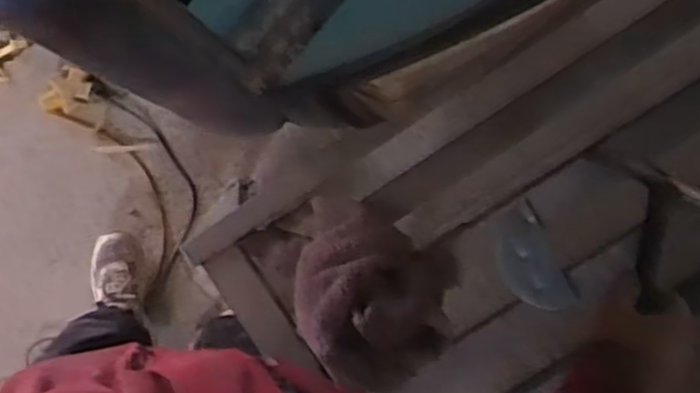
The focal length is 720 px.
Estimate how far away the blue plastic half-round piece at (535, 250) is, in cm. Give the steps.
Endpoints: (519, 201), (571, 307)
Actual size ≈ 13.1 cm
Size in pixels = √((571 − 519)² + (307 − 201)²) = 118 px
Depth = focal length × actual size ÷ size in pixels = 720 × 13.1 ÷ 118 = 79.9 cm
